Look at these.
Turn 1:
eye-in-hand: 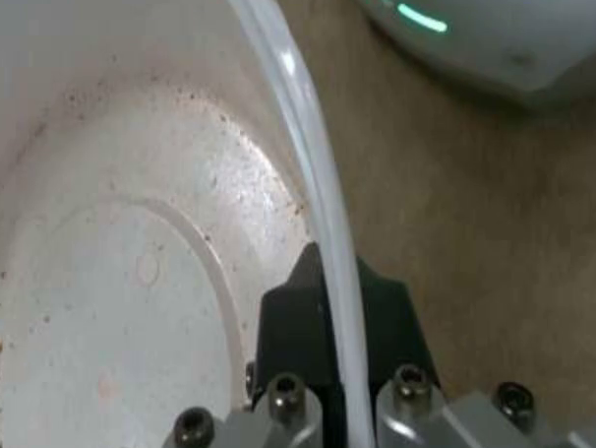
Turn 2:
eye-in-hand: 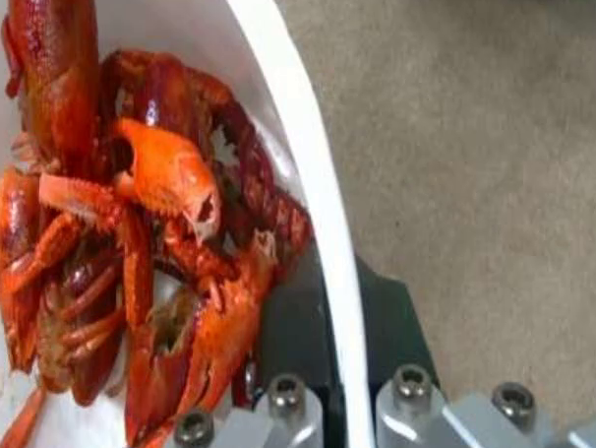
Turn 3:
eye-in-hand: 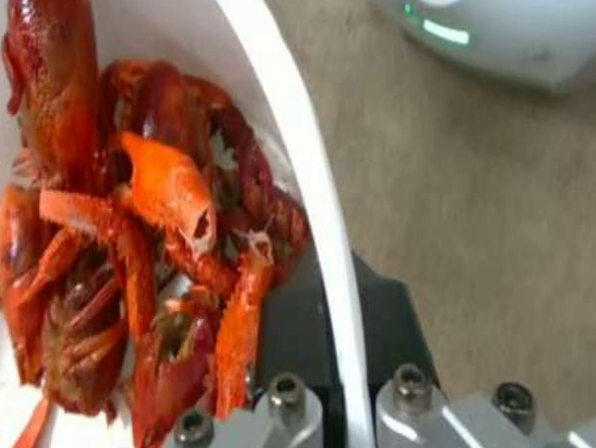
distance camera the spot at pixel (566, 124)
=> 676 mm
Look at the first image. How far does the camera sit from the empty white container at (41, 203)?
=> 200 mm
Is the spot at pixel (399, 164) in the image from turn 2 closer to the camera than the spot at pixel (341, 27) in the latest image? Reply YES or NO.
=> YES
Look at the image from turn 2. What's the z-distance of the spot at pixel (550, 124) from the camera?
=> 635 mm
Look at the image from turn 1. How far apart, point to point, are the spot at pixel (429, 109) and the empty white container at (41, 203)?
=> 605 mm
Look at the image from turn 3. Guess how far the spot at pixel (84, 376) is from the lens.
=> 159 mm
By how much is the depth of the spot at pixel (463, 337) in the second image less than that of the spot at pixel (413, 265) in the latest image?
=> 115 mm
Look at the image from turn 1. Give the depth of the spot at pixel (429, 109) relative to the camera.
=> 711 mm
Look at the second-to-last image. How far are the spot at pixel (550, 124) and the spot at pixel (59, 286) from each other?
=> 637 mm
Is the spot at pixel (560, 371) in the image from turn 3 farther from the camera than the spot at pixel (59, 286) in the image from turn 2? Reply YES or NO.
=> YES
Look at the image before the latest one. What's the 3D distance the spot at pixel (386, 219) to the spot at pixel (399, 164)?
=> 64 mm
